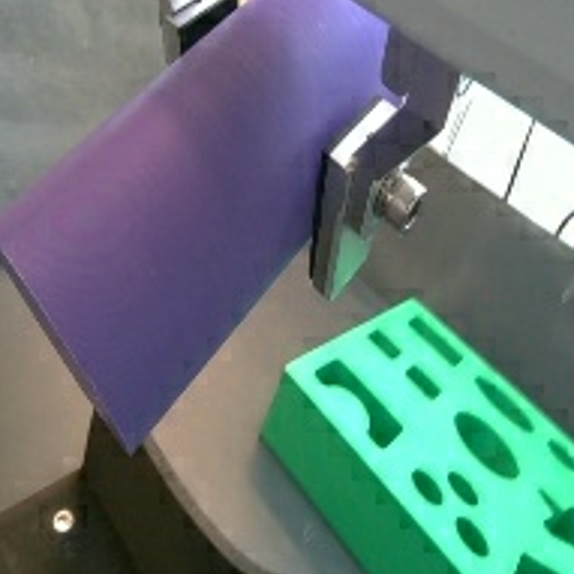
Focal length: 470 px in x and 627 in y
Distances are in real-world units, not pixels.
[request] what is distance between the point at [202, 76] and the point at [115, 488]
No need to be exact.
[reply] Around 18 centimetres.
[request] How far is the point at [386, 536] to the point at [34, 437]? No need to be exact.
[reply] Straight line: 22 centimetres.
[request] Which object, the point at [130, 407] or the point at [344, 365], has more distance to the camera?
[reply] The point at [344, 365] is further.
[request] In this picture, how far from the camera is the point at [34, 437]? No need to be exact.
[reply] About 26 centimetres.
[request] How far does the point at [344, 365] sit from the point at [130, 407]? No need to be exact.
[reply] approx 28 centimetres
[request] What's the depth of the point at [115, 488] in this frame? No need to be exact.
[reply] That's 24 centimetres.
